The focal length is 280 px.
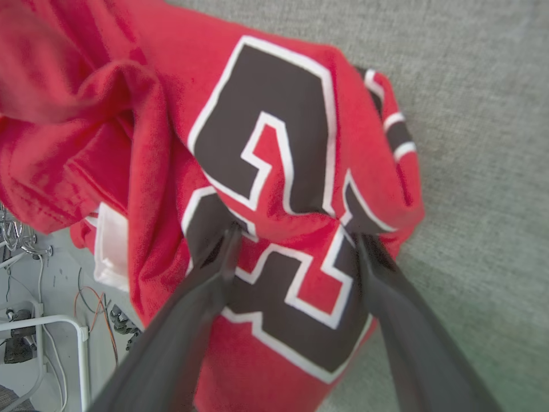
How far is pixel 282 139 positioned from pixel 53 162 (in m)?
0.106

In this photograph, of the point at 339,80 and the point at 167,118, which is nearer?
the point at 339,80

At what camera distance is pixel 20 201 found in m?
0.135

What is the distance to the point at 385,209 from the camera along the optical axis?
72 millimetres

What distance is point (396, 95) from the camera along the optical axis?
0.083 metres

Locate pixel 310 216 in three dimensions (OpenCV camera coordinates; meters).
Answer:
(0.011, 0.003, 0.089)

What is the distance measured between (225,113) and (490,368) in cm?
11.1

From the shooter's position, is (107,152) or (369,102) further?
(107,152)

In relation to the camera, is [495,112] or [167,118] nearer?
[495,112]

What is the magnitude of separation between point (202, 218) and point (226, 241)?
0.015 meters

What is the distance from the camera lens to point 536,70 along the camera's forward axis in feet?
0.212

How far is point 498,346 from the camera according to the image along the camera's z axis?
7.6 cm

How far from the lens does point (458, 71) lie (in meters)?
0.074

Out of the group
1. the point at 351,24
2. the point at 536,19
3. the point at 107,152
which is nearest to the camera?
the point at 536,19

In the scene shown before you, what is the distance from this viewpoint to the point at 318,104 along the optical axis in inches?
3.02

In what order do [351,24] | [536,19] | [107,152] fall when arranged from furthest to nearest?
1. [107,152]
2. [351,24]
3. [536,19]

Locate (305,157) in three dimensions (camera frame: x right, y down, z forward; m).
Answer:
(0.009, -0.014, 0.080)

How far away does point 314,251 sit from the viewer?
0.088 m

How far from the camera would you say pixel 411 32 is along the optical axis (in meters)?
0.079

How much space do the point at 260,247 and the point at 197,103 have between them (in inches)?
2.09

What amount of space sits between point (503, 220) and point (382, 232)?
32 mm

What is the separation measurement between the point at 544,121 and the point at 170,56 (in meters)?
0.114

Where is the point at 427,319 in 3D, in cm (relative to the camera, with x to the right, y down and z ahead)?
(3.6, 2.7, 6.4)
